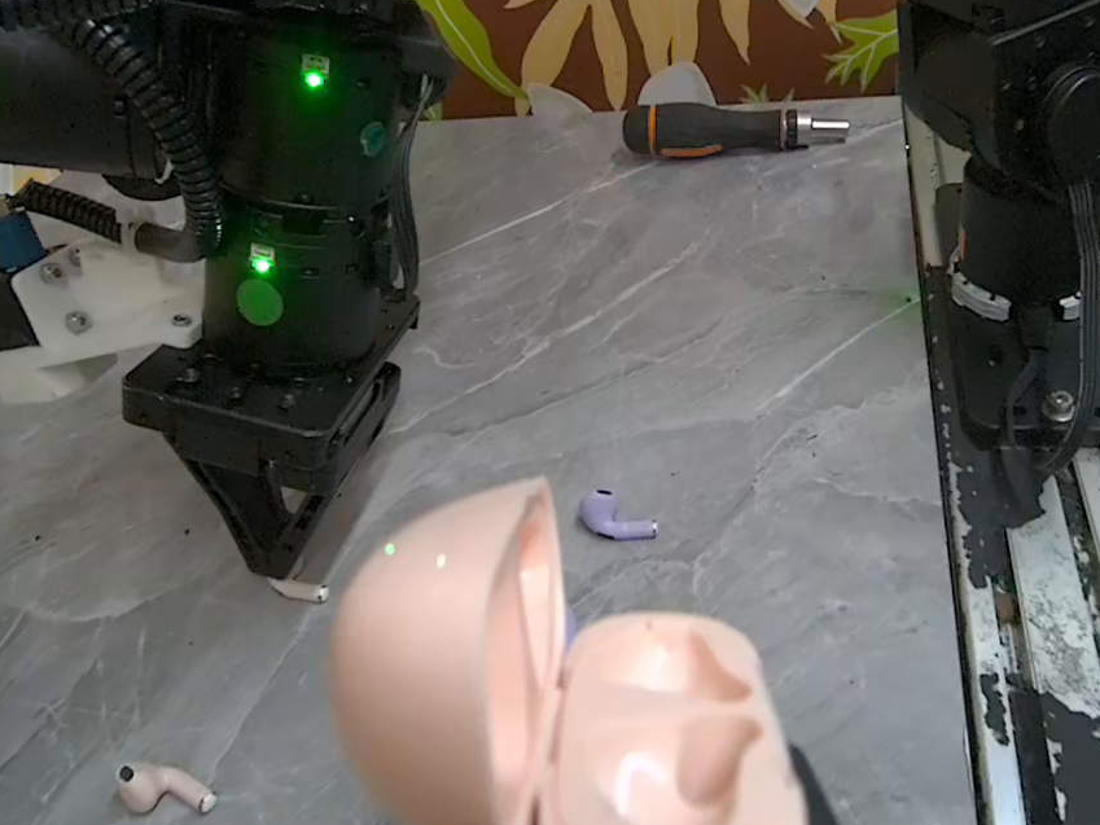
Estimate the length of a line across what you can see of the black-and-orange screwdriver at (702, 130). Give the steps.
Actual size ≈ 15.5 cm
Edges: (622, 130), (847, 130)
Size in pixels = 847 − 622 = 225 px
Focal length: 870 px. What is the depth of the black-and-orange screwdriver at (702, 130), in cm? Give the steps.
Depth = focal length × actual size / size in pixels = 870 × 15.5 / 225 = 59.9 cm
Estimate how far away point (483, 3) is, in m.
0.728
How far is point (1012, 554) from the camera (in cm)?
32.3
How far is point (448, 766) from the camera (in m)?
0.066
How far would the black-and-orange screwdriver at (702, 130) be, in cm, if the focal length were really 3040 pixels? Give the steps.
Depth = focal length × actual size / size in pixels = 3040 × 15.5 / 225 = 209.4 cm
